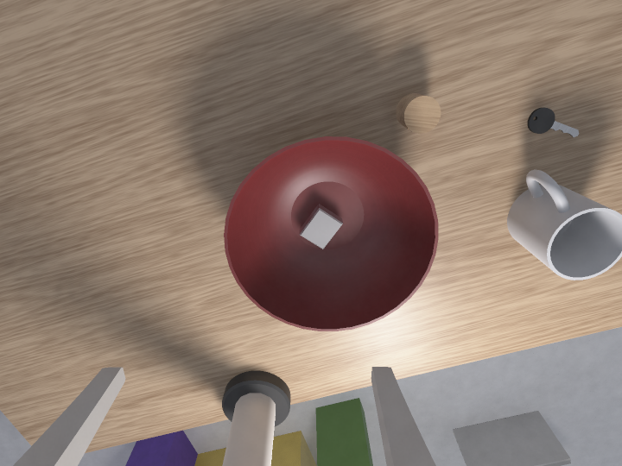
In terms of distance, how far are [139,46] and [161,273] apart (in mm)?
237

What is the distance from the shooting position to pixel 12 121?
37.4 centimetres

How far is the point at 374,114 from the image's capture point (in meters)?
0.374

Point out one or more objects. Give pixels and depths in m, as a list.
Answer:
- mug [576, 240]: 0.403 m
- cylinder [418, 112]: 0.341 m
- block [320, 226]: 0.399 m
- bowl [356, 255]: 0.426 m
- key [548, 122]: 0.376 m

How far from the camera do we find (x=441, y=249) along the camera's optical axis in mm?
434

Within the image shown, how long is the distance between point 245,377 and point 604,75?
0.511m

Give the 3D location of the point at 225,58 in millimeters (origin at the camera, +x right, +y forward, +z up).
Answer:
(-79, 353, 162)

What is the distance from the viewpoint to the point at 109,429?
0.542 meters

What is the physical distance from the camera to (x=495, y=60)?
1.169 ft

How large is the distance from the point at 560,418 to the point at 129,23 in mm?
2301

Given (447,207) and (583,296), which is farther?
(583,296)

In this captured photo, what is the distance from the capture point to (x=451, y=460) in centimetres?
195.9

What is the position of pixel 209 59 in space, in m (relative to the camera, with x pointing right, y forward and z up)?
(-0.094, 0.354, 0.160)

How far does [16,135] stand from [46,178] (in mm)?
47

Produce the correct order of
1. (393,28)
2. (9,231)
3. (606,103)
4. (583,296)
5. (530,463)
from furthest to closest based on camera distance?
(530,463) > (583,296) > (9,231) > (606,103) > (393,28)

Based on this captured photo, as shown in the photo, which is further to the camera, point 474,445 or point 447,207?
point 474,445

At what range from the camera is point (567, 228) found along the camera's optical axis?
1.380 feet

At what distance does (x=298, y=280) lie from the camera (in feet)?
1.372
